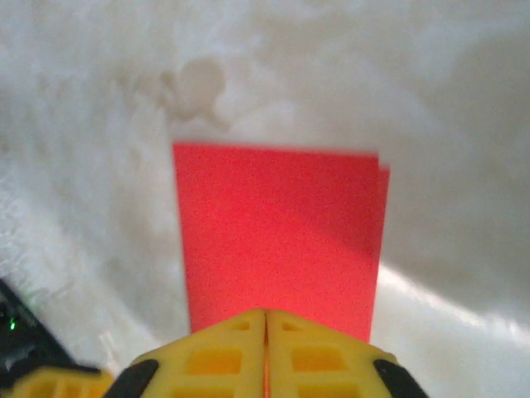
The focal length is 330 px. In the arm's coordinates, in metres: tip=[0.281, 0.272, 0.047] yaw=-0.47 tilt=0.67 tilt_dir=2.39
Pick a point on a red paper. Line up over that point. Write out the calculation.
Red paper: pixel (282, 225)
Where the gripper would land: (326, 276)
Offset right in the picture ~ -0.019 m
Offset up in the picture ~ 0.016 m
Picture right, in the arm's axes = (cos(yaw), sin(yaw)) = (cos(-0.47), sin(-0.47)) = (0.892, -0.453)
Picture up, in the arm's axes = (-sin(yaw), cos(yaw)) = (0.453, 0.892)
Move = offset right * picture right + offset up * picture up = -0.019 * (0.892, -0.453) + 0.016 * (0.453, 0.892) = (-0.010, 0.023) m
Goal = tip + move = (0.281, 0.272) + (-0.010, 0.023) = (0.271, 0.295) m
Length of the move = sqrt((-0.010)**2 + 0.023**2) = 0.025 m
Already lined up (within 0.02 m)? 0.025 >= 0.02, so no
